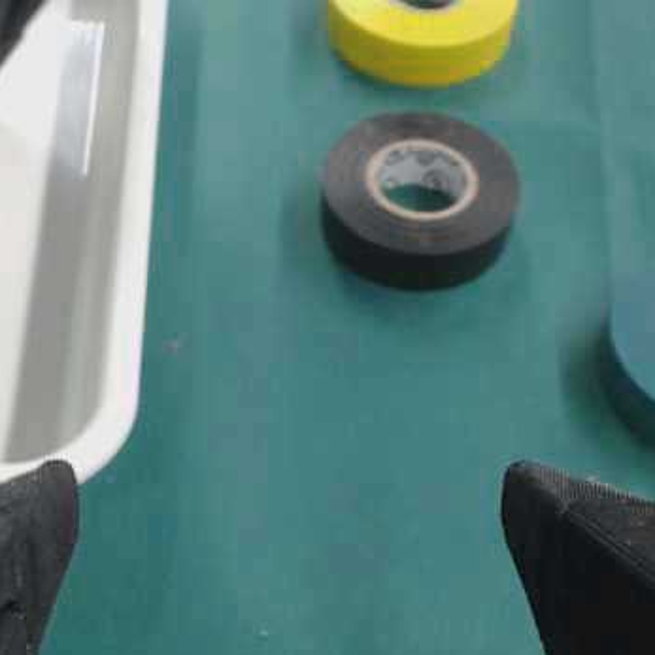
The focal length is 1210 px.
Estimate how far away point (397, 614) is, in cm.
33.9
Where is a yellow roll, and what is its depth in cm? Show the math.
Pixel: (408, 42)
Edges: (331, 43), (508, 43)
Apparent size = 508 - 331 = 177 px
Physical size ~ 6.7 cm
Depth = focal length * physical size / apparent size = 1210 * 6.7 / 177 = 45.8 cm
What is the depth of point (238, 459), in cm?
36.5
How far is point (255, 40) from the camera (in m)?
0.471
